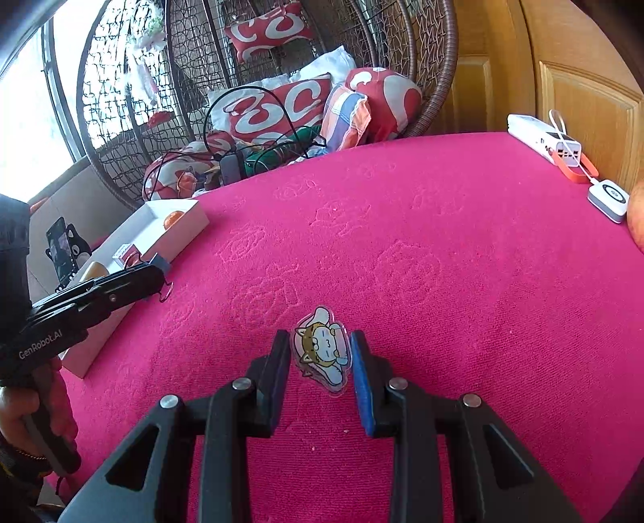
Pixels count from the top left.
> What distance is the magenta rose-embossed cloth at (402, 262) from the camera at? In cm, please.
18.1 cm, roughly.
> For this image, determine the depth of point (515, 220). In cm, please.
17.1 cm.
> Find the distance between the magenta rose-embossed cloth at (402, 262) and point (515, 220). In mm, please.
About 122 mm apart.
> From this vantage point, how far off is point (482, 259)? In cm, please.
It's roughly 15.8 cm from the lens.
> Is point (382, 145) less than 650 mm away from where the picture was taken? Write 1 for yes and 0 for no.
1
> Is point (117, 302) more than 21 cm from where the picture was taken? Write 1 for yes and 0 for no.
0
